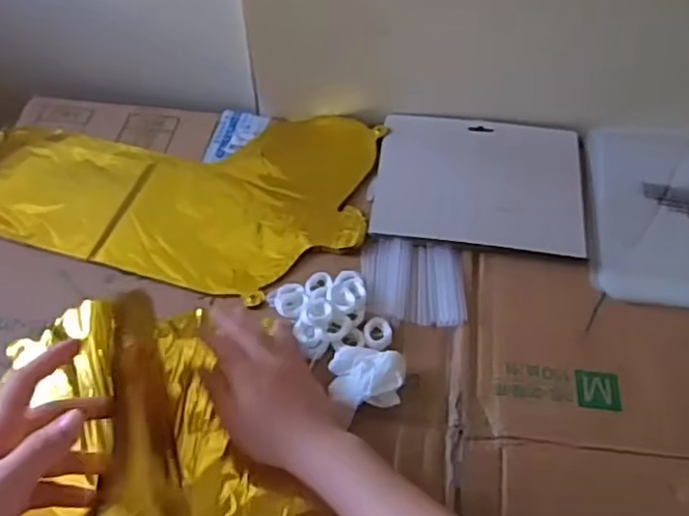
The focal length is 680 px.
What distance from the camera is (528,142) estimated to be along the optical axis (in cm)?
69.6

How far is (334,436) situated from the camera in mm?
438

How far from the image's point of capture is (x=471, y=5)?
657 millimetres

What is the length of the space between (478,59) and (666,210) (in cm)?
23.1

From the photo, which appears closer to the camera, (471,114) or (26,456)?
(26,456)

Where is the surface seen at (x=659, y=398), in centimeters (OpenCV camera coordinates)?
(25.2, 11.2, 53.6)

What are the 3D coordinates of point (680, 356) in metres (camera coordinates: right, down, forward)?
(0.281, 0.083, 0.562)

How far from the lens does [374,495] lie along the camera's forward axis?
406 mm

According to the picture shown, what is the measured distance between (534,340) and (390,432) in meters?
0.149

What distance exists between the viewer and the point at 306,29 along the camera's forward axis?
2.332 ft

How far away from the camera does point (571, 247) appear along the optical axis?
61.1 centimetres

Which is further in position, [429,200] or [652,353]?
[429,200]

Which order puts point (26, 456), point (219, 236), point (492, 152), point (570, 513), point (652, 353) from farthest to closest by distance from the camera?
point (492, 152) > point (219, 236) > point (652, 353) > point (570, 513) > point (26, 456)

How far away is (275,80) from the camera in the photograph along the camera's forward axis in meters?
0.731

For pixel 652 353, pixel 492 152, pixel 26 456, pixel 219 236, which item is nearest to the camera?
pixel 26 456

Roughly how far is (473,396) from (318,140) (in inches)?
12.49

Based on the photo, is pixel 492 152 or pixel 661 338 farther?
pixel 492 152

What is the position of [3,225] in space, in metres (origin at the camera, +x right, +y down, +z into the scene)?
(-0.316, -0.030, 0.630)

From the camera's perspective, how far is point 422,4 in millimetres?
675

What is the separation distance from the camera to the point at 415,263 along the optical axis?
60.3 cm

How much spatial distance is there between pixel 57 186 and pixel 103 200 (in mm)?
52

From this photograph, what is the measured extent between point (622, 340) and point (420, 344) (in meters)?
0.171

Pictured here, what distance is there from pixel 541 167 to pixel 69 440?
1.646ft
